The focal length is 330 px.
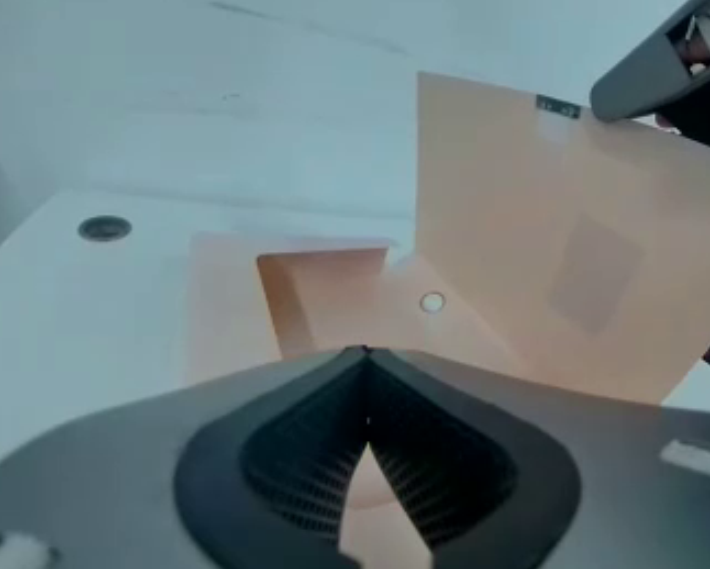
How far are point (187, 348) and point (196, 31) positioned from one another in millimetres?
430

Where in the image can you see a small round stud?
(431, 304)

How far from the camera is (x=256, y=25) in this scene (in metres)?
0.372

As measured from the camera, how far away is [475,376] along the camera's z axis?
0.096 meters

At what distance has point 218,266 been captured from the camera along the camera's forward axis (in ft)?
0.915

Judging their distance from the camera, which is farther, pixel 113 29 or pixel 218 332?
pixel 113 29

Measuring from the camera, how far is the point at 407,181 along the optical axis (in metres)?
0.608

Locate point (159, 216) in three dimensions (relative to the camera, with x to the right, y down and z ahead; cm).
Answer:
(-27.9, -8.4, 43.0)

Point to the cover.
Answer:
(592,273)

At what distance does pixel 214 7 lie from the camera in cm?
34.0

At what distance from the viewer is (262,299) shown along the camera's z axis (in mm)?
256

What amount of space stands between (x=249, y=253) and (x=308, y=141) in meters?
0.285

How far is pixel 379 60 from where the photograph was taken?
457 mm

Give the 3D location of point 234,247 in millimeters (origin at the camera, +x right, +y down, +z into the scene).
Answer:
(-115, -32, 308)

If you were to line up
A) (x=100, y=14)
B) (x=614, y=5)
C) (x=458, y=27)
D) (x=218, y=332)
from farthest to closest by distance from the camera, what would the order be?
1. (x=614, y=5)
2. (x=458, y=27)
3. (x=100, y=14)
4. (x=218, y=332)

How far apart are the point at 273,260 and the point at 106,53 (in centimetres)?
39.3

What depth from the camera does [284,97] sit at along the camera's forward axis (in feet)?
1.475

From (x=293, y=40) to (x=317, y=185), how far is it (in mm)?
244

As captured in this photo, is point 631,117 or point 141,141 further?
point 141,141
